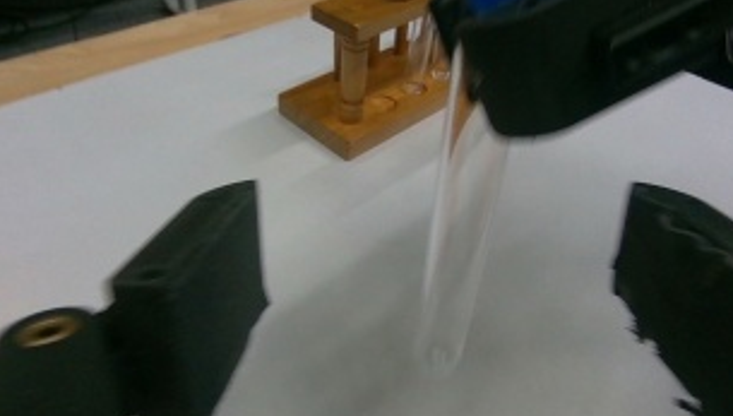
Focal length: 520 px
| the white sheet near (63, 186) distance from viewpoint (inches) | 11.3 |
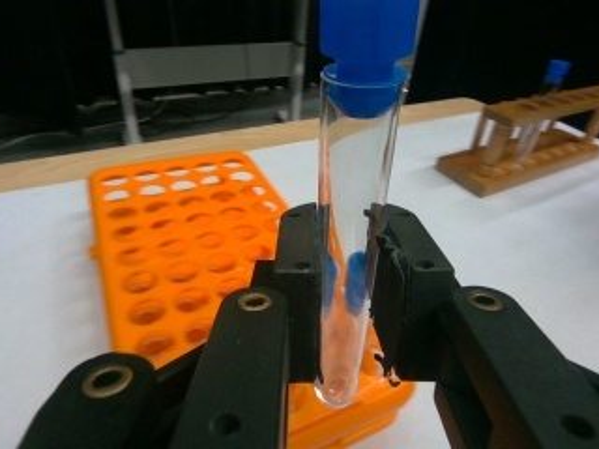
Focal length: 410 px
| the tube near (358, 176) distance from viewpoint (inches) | 2.7 |
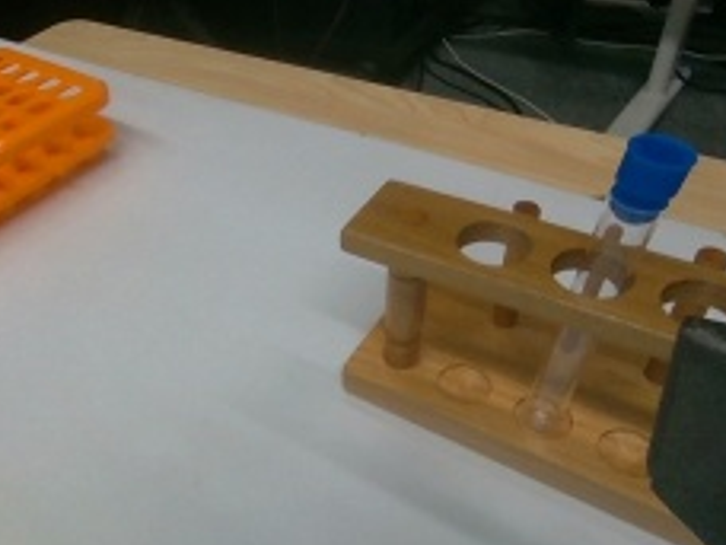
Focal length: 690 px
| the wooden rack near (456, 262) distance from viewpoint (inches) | 8.7 |
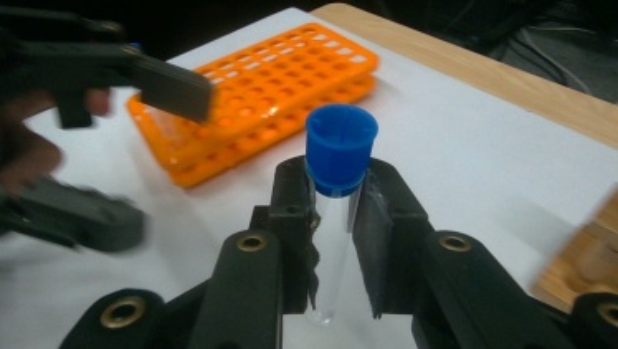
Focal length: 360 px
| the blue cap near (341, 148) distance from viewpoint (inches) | 2.8 |
